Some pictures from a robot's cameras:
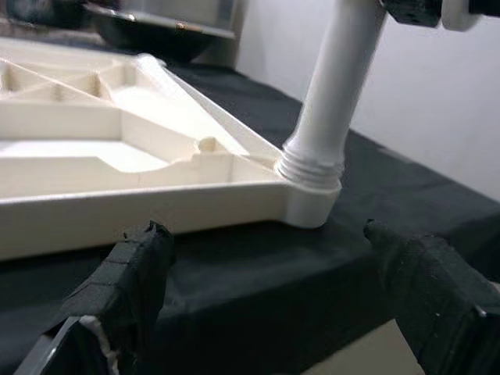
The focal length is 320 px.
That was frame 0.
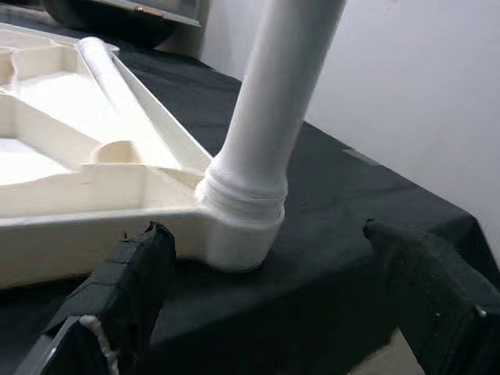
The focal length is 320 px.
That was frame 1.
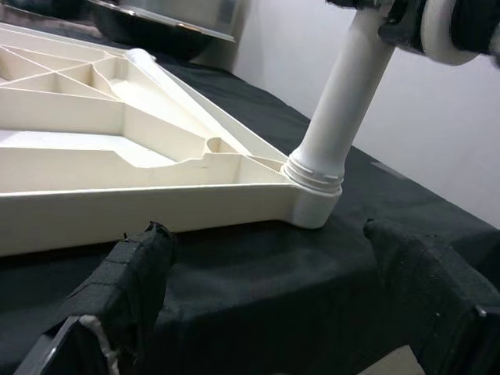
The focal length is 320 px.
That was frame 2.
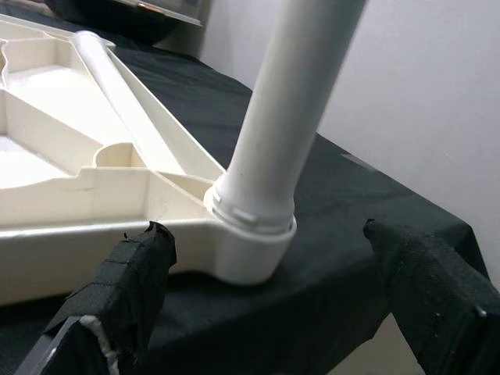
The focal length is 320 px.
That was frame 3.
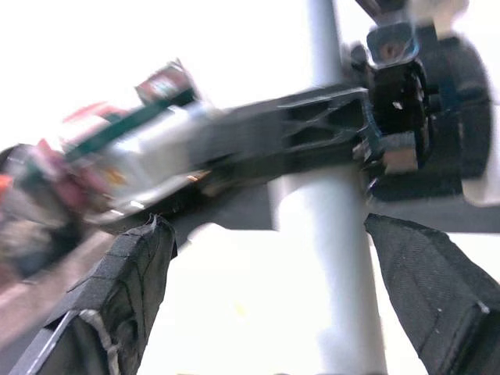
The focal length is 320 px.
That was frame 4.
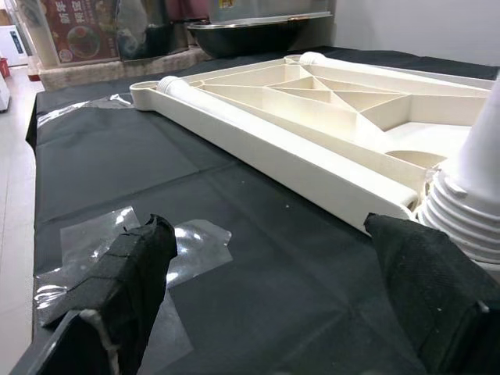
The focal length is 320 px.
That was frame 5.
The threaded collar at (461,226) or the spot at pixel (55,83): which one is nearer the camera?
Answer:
threaded collar at (461,226)
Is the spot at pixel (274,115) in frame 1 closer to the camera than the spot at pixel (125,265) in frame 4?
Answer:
No.
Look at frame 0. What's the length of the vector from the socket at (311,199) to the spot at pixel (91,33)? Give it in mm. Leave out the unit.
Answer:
1016
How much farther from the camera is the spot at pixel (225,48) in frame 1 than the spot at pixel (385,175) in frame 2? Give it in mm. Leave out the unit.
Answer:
319
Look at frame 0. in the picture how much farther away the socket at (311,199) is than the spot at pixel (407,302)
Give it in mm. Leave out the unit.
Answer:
175
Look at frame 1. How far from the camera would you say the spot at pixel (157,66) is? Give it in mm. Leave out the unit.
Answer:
762
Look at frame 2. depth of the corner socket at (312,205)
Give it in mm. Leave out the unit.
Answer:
268
